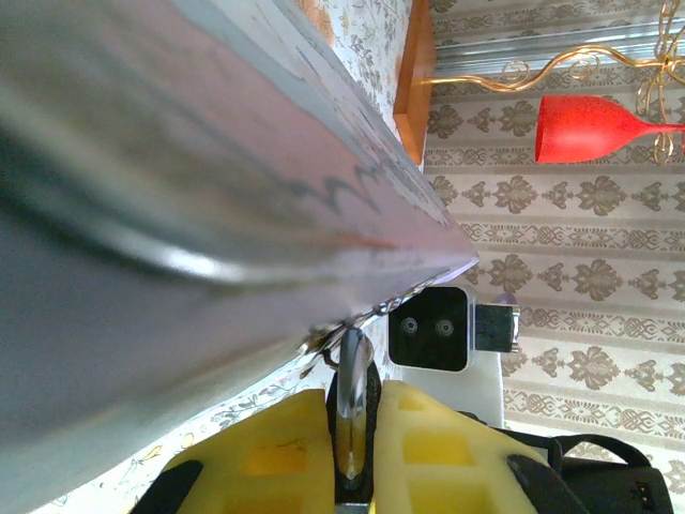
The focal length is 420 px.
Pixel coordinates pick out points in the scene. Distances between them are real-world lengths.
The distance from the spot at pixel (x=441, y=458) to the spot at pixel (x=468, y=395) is 0.146 m.
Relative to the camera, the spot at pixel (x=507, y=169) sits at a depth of 0.746 m.
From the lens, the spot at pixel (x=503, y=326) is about 0.202 m away.
